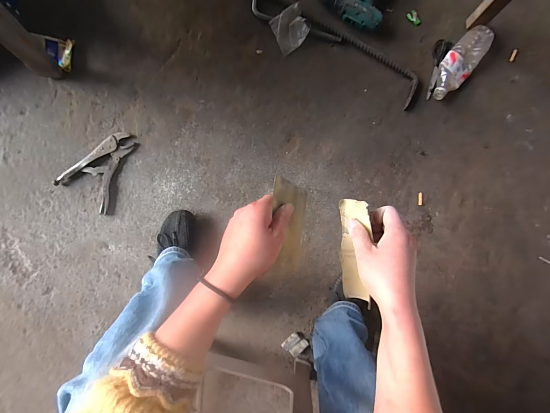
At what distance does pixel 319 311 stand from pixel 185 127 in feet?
2.04

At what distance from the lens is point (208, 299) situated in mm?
296

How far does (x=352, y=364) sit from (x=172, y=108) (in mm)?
714

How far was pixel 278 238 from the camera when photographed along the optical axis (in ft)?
1.09

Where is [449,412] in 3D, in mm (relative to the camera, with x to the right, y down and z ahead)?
(539, 634, 877)

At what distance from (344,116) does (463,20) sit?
1.277 ft

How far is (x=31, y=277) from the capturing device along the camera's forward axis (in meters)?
0.77

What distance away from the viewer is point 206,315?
291 millimetres

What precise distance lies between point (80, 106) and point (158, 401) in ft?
2.47

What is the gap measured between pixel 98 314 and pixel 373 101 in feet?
3.07

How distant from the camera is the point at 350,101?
0.79 meters

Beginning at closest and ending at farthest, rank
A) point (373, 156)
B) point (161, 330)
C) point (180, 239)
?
point (161, 330) → point (180, 239) → point (373, 156)

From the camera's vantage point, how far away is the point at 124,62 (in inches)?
29.44

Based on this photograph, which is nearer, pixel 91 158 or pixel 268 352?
pixel 91 158

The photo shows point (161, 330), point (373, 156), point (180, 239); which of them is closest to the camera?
point (161, 330)

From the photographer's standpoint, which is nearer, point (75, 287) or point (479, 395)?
point (75, 287)

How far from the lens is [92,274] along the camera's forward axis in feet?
2.56

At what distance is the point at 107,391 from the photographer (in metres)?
0.26

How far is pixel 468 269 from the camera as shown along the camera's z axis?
831 millimetres

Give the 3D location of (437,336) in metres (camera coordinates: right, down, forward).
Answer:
(0.480, 0.383, 0.845)

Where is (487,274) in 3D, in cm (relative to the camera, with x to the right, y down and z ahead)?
(62.2, 19.7, 83.2)

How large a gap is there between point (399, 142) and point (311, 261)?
0.41 metres
